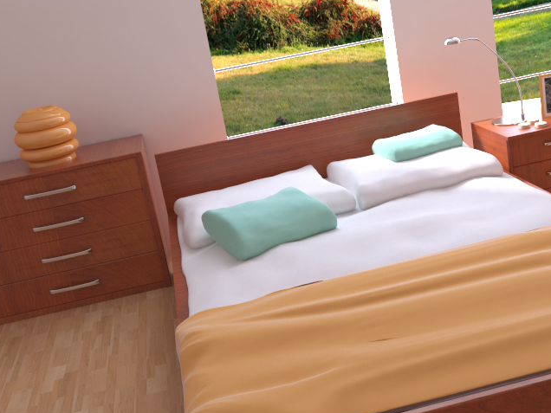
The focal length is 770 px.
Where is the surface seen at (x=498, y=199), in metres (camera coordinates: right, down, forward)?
(0.82, -0.03, 2.83)

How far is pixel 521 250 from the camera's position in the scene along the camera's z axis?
2272 millimetres

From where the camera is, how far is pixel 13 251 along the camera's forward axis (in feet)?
10.7

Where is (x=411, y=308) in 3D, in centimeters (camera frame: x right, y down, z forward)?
(36, 27, 204)

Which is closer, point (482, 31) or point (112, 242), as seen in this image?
point (112, 242)

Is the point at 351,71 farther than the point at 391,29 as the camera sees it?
Yes

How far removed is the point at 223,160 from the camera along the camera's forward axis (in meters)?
3.46

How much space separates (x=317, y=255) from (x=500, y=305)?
2.41 ft

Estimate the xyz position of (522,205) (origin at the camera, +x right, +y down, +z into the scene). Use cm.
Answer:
(88, 0, 272)

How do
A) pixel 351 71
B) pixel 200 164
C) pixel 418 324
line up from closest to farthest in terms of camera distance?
pixel 418 324
pixel 200 164
pixel 351 71

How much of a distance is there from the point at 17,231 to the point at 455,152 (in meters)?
1.86

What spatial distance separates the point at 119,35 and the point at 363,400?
232cm

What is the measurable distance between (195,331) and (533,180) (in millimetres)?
1792

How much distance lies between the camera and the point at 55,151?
10.7ft

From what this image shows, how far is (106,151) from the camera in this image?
3358 millimetres

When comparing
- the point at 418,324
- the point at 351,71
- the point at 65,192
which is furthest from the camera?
the point at 351,71

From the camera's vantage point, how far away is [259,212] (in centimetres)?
277

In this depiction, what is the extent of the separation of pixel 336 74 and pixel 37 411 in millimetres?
3858

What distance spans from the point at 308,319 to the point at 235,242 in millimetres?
649

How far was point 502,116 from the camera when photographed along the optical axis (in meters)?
3.52

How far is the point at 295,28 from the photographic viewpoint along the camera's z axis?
5.68 metres

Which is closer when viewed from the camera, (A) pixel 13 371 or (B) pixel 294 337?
(B) pixel 294 337

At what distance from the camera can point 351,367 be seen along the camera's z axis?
5.97 ft
